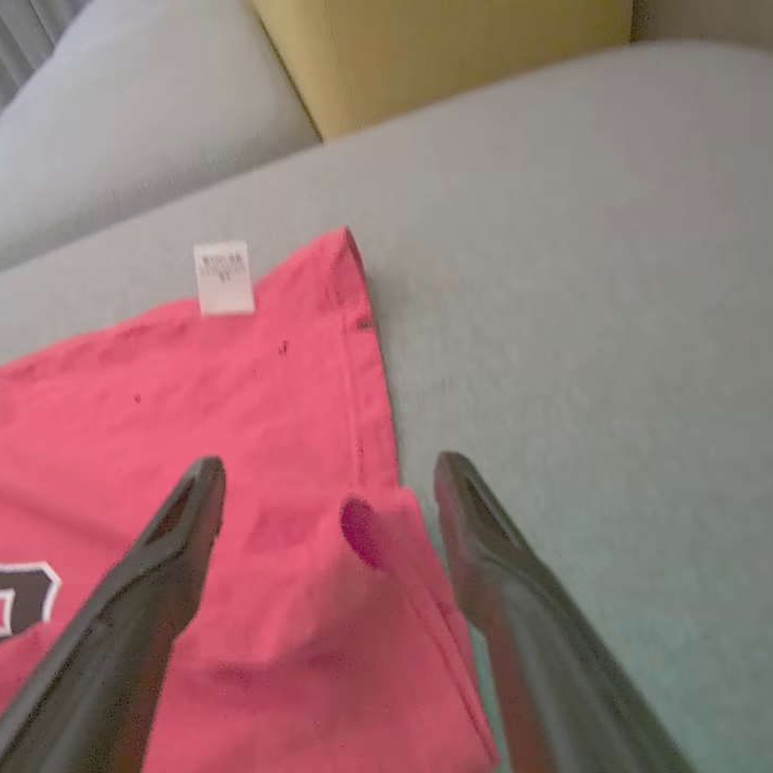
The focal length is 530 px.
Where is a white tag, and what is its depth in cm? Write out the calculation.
Pixel: (222, 259)
Edges: (220, 243), (228, 314)
Span in the image = √((228 − 220)² + (314 − 243)²) = 71 px
True span ≈ 3.3 cm
Distance from the camera = focal length × true span / span in the image = 530 × 3.3 / 71 = 24.6 cm
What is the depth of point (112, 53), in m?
0.973
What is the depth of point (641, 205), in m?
0.242
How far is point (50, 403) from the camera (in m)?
0.264
